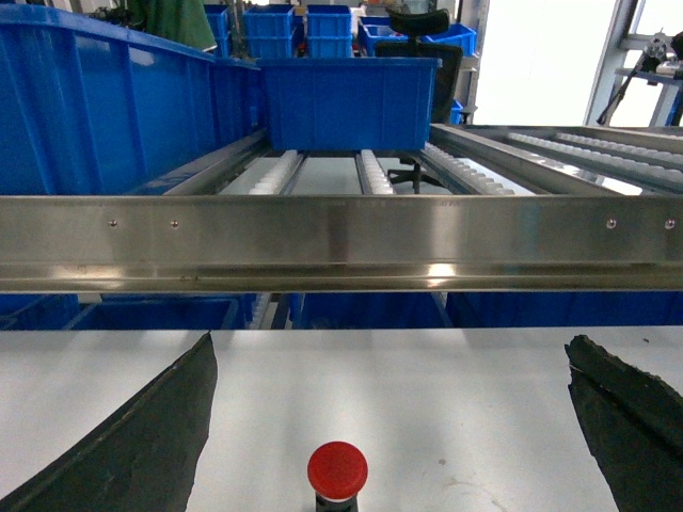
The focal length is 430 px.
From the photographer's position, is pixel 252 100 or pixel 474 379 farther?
pixel 252 100

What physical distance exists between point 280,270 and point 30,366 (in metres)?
0.284

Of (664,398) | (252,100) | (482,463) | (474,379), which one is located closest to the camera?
(664,398)

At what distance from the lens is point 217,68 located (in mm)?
767

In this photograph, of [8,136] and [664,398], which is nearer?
[664,398]

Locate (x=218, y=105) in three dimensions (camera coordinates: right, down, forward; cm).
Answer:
(-24.3, -29.4, 78.5)

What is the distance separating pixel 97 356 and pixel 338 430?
0.273m

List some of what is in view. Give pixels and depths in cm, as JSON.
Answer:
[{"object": "red button", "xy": [338, 469], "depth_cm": 26.9}, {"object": "white desk", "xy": [427, 385], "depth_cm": 42.3}]

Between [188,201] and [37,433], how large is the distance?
9.51 inches

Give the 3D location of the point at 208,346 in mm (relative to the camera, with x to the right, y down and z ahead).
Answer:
(-35, 20, 106)

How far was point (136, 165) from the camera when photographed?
486 mm

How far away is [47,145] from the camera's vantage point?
37.5 centimetres

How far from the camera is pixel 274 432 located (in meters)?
0.374

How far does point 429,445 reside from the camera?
0.365 m

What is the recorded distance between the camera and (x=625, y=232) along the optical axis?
0.404 metres

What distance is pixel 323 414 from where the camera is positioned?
392mm

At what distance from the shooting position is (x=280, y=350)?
1.526 feet

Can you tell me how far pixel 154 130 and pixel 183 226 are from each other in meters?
0.219
